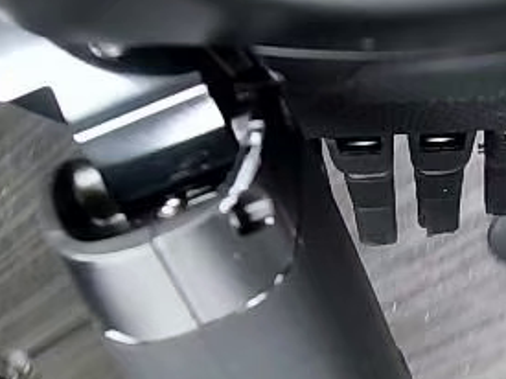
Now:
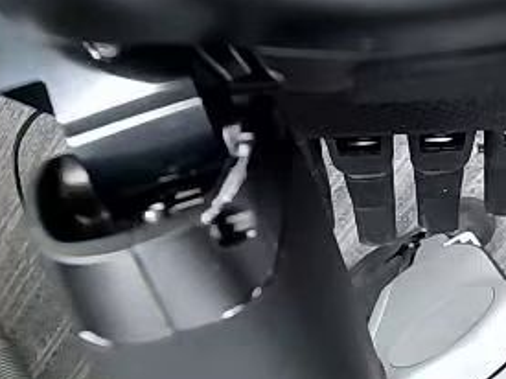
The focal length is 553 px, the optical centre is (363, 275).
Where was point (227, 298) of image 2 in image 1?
moved
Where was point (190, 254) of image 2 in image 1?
moved
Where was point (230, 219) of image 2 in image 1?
moved
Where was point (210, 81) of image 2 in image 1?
on the gripper
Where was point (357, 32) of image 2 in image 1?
on the gripper
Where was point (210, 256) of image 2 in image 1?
moved
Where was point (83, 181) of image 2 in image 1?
on the gripper
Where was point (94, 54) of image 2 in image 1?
on the gripper
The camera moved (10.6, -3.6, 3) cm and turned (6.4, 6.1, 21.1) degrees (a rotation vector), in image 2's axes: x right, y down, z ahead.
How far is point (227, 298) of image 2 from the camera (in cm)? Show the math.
Same point in image 1: it moved, so can't triangulate
Depth ≈ 6.3 cm
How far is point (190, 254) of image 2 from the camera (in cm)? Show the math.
Same point in image 1: it moved, so can't triangulate
Depth ≈ 6.0 cm
